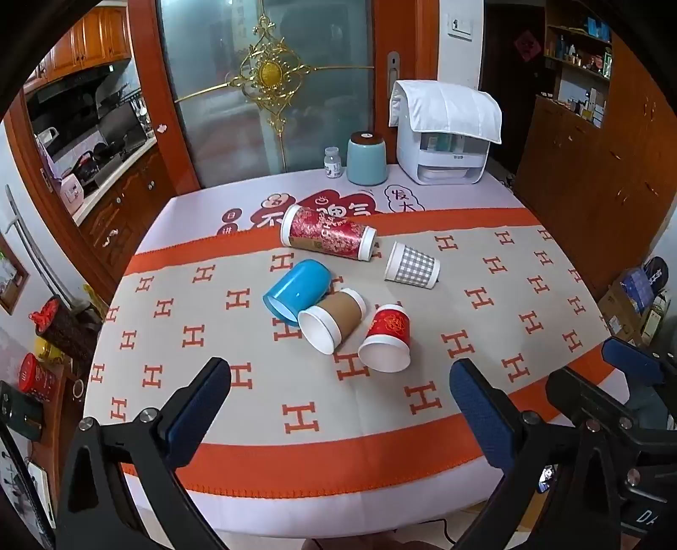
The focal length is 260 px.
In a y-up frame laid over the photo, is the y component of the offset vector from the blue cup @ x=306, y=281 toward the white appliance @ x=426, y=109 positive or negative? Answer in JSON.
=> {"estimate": "positive"}
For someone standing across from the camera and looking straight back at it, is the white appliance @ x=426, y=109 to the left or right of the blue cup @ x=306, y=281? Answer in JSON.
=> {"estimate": "left"}
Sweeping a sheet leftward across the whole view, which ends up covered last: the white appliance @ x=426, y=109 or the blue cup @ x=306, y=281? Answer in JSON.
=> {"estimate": "the blue cup"}
